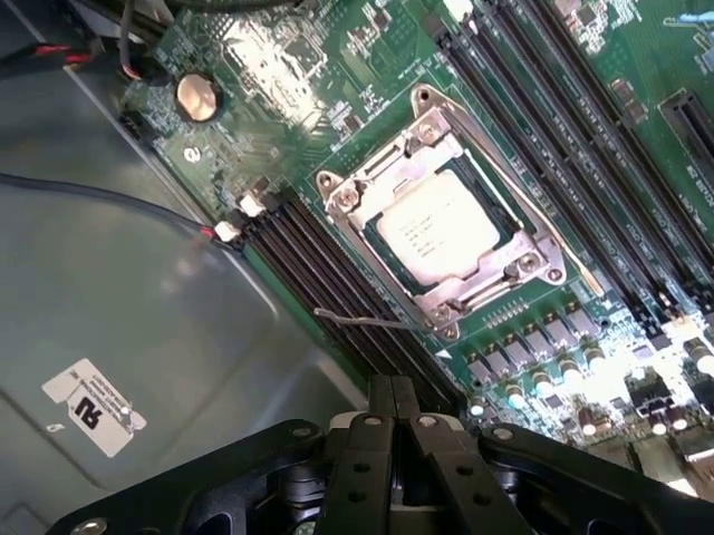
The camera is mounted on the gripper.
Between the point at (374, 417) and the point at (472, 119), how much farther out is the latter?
61 millimetres
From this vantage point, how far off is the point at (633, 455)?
209 millimetres
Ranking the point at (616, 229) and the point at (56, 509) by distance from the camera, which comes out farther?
the point at (616, 229)
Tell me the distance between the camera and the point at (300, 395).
217 millimetres
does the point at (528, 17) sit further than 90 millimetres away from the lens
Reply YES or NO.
YES
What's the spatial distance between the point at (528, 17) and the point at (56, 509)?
217 millimetres
